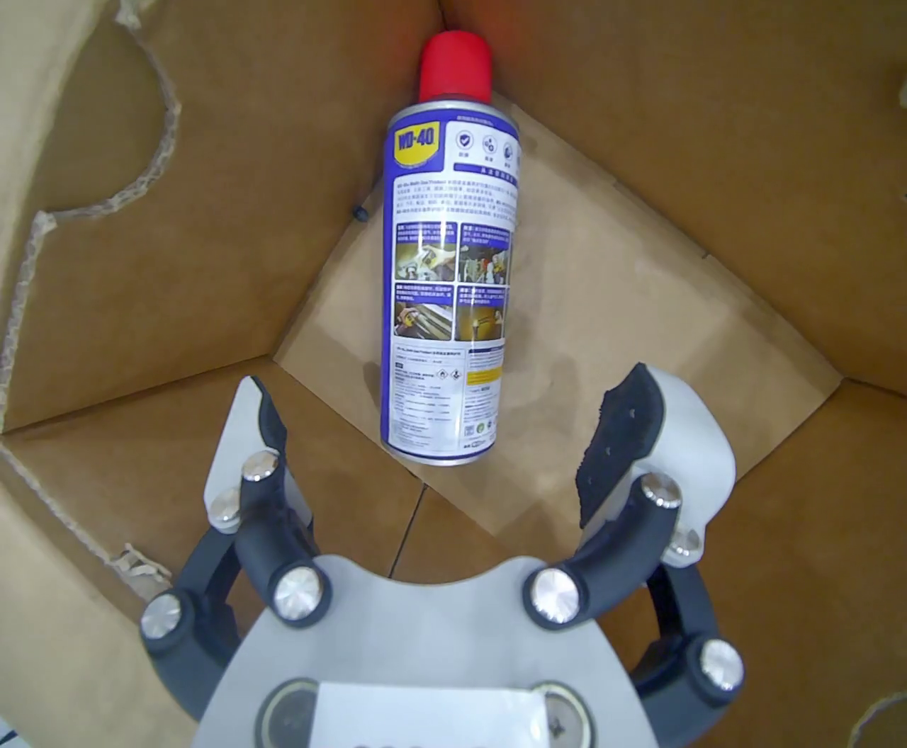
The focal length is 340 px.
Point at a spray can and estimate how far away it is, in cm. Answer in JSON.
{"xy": [451, 151], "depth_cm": 13.0}
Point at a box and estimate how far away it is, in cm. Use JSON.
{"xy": [713, 214], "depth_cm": 14.1}
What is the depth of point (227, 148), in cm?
10.8
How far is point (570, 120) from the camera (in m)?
0.15
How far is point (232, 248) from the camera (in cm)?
14.1
